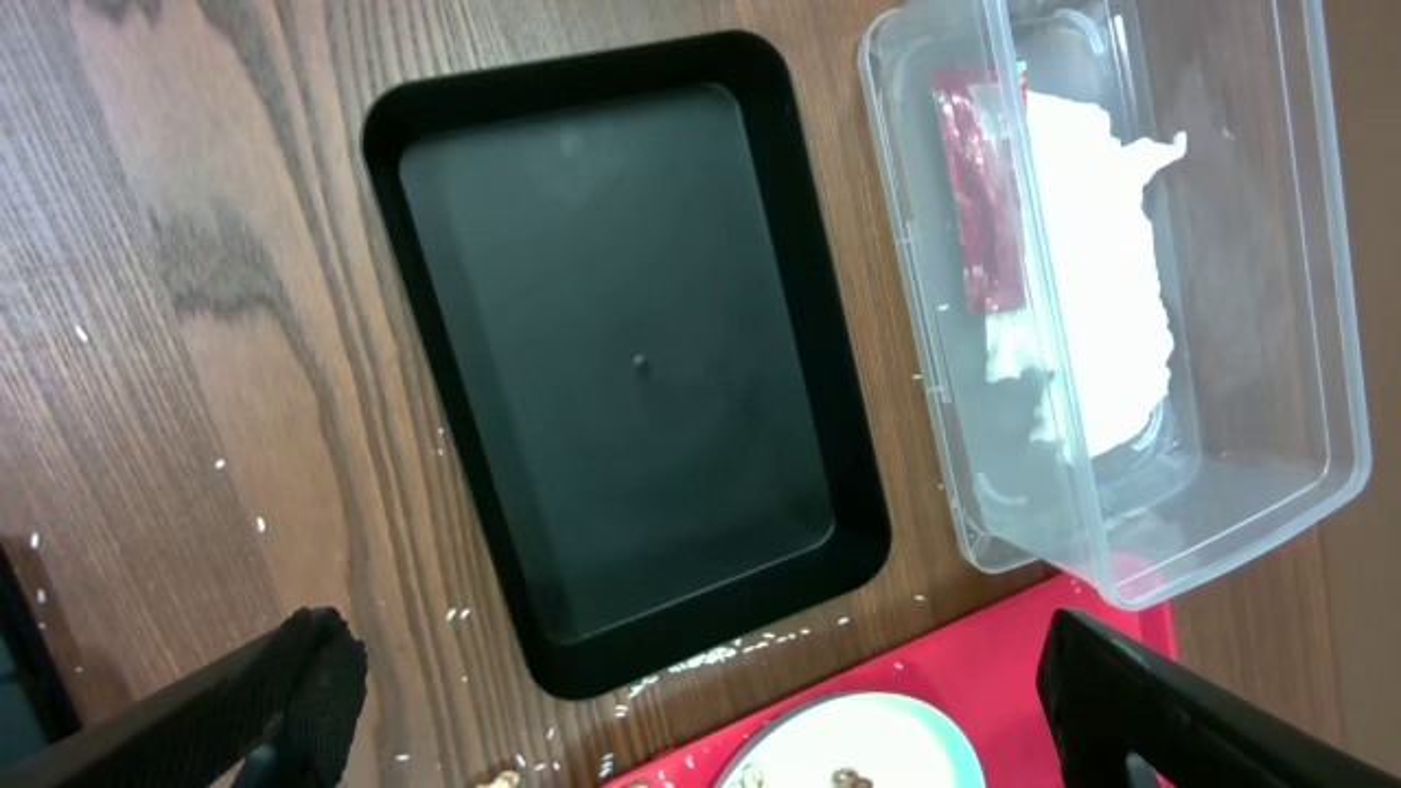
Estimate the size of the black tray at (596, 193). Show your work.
Physical size ≈ 28.6 cm
Edge pixels: (560, 62), (730, 637)
Apparent size = √((730 - 560)² + (637 - 62)²) = 600 px
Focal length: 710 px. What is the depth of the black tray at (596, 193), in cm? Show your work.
Distance from the camera = focal length · physical size / apparent size = 710 · 28.6 / 600 = 33.8 cm
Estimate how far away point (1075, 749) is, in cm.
8.7
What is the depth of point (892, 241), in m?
0.39
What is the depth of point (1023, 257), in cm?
31.3
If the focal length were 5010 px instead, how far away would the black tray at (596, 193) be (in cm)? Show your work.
Distance from the camera = focal length · physical size / apparent size = 5010 · 28.6 / 600 = 238.8 cm
